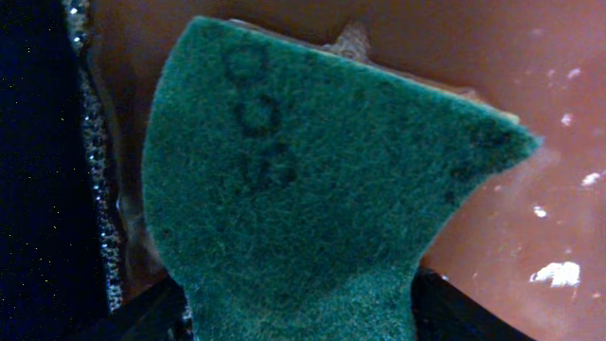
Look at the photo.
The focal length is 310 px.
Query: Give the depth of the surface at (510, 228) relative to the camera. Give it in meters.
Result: Around 0.093 m.
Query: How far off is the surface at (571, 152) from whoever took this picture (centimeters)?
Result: 8.7 cm.
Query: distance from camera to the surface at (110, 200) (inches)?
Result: About 3.3 in from the camera.
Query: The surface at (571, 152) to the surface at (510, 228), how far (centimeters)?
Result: 2.7 cm or so.
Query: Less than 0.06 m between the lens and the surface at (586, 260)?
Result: No.
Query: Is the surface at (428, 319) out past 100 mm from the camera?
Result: No.
